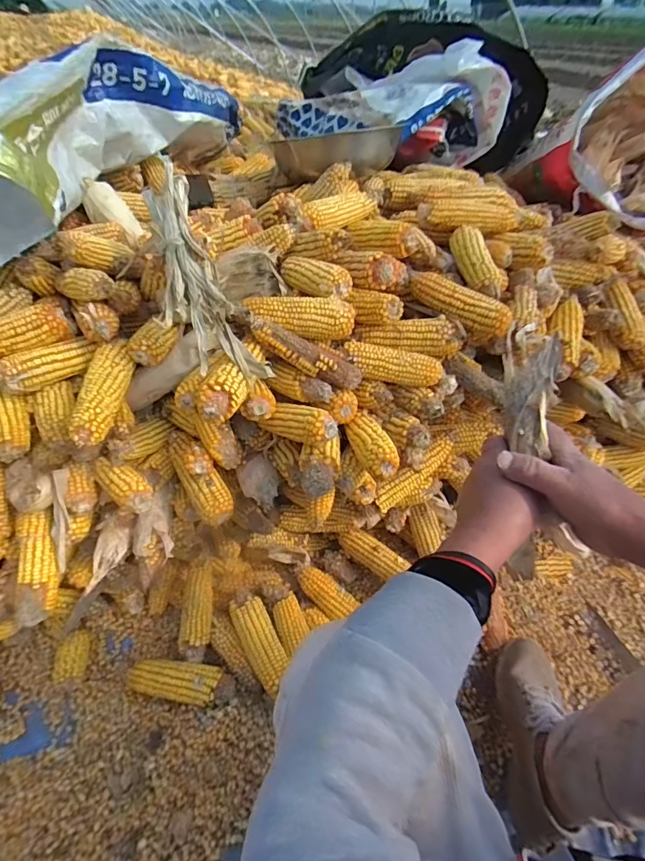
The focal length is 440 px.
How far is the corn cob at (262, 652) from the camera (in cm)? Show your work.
Edges: (233, 599), (276, 695)
Physical size ≈ 16.8 cm
Size in pixels = √((276 − 233)² + (695 − 599)²) = 105 px
Depth = focal length × physical size ÷ size in pixels = 440 × 16.8 ÷ 105 = 70.4 cm
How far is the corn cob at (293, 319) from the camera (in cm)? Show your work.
Edges: (245, 308), (354, 310)
Physical size ≈ 15.0 cm
Size in pixels = √((354 − 245)² + (310 − 308)²) = 109 px
Depth = focal length × physical size ÷ size in pixels = 440 × 15.0 ÷ 109 = 60.6 cm
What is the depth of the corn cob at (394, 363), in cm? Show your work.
Edges: (346, 355), (445, 375)
Physical size ≈ 14.2 cm
Size in pixels = √((445 − 346)² + (375 − 355)²) = 101 px
Depth = focal length × physical size ÷ size in pixels = 440 × 14.2 ÷ 101 = 61.9 cm
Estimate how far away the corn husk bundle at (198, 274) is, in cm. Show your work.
Edges: (164, 158), (263, 379)
Physical size ≈ 29.8 cm
Size in pixels = √((263 − 164)² + (379 − 158)²) = 242 px
Depth = focal length × physical size ÷ size in pixels = 440 × 29.8 ÷ 242 = 54.2 cm
